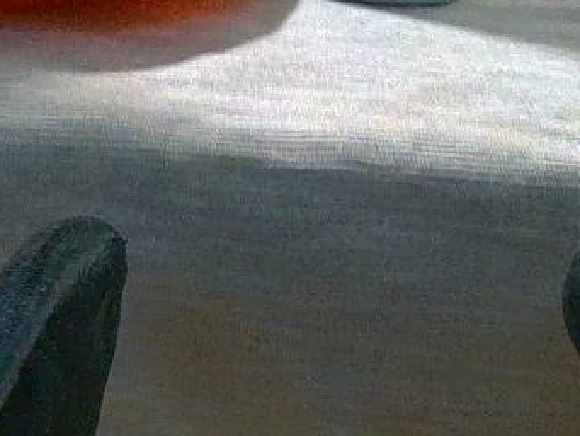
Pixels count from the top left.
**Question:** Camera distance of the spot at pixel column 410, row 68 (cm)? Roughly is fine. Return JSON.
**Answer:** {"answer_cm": 17}

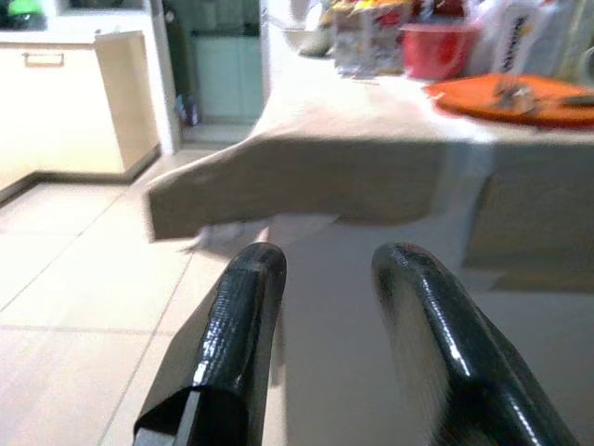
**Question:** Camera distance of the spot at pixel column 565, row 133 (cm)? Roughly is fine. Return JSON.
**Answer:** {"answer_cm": 38}

